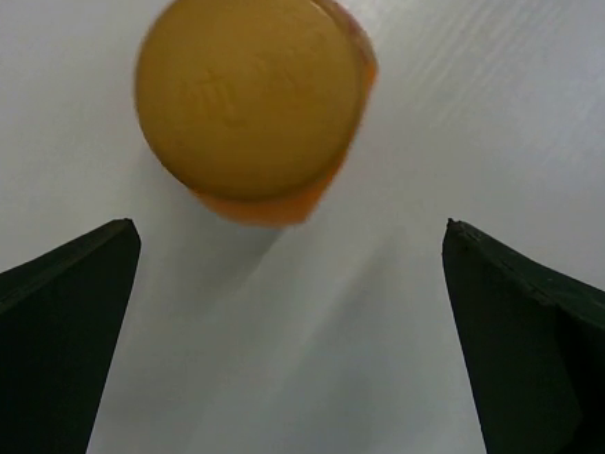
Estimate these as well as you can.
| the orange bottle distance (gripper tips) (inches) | 3 |
